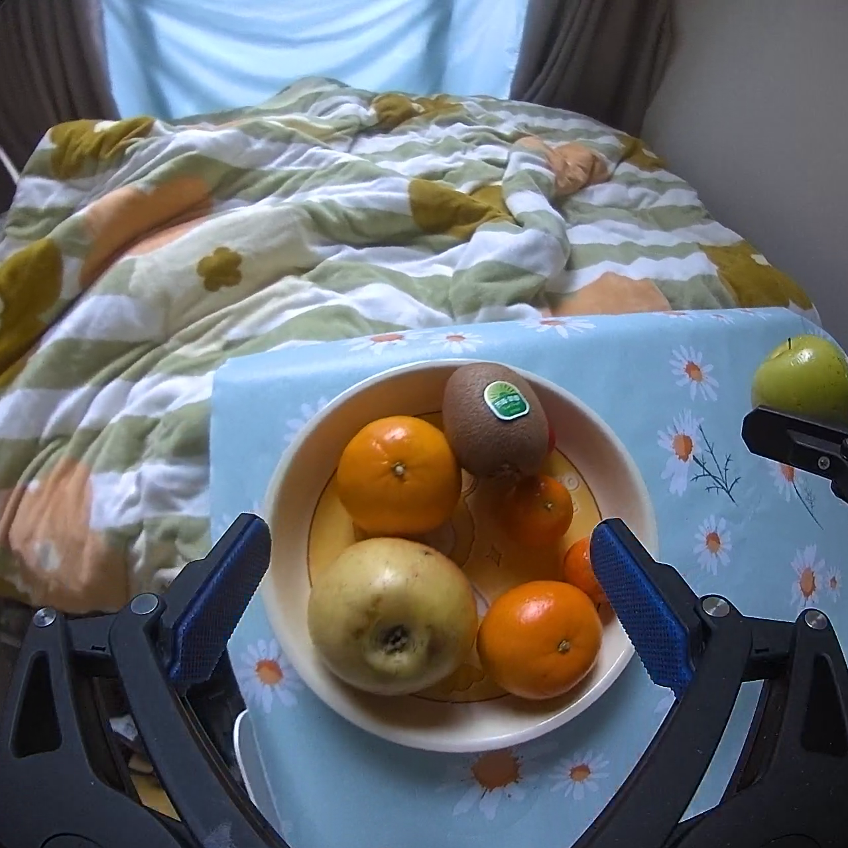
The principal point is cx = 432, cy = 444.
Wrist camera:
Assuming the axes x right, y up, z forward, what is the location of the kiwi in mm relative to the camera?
(27, -8, 176)
